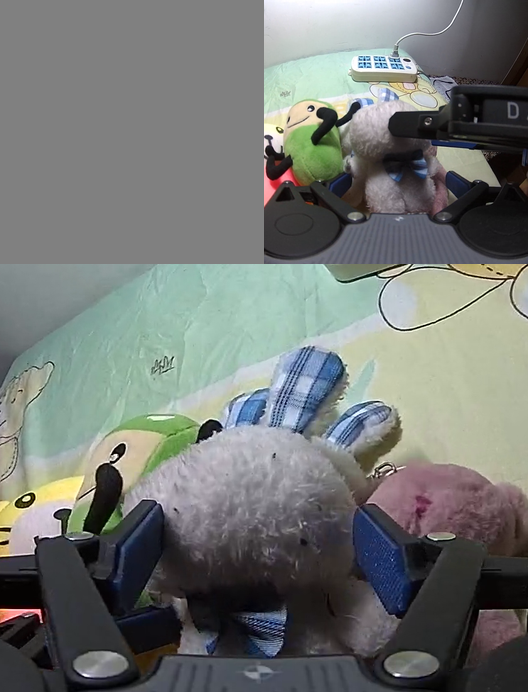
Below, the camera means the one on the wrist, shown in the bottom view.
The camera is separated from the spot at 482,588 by 9.1 cm.
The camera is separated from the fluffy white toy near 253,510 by 13.6 cm.
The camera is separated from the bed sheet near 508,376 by 25.3 cm.
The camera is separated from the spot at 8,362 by 76.8 cm.
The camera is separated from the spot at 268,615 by 14.4 cm.
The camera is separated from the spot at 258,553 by 13.7 cm.
